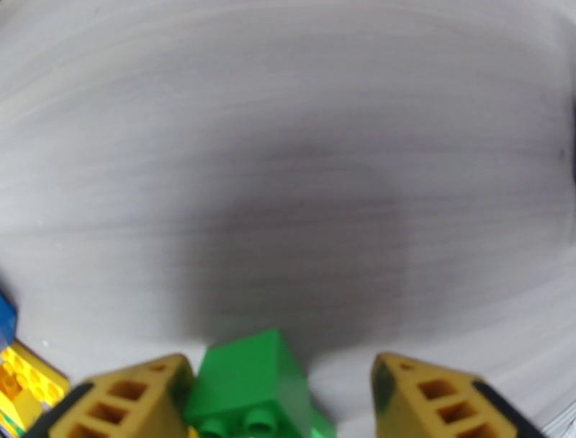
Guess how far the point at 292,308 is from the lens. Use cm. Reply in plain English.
In this image, the depth of the point at 292,308 is roughly 10 cm.
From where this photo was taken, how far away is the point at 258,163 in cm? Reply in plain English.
The point at 258,163 has a depth from the camera of 9 cm.
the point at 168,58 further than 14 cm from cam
nope
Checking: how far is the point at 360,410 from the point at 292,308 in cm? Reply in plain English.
The direct distance between the point at 360,410 and the point at 292,308 works out to 7 cm.
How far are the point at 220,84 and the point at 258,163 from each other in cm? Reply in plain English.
The distance of the point at 220,84 from the point at 258,163 is about 3 cm.
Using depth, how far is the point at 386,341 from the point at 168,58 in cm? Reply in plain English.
The Euclidean distance from the point at 386,341 to the point at 168,58 measures 13 cm.
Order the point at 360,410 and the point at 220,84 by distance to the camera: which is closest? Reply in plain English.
Between the point at 360,410 and the point at 220,84, the one closer to the camera is the point at 220,84.
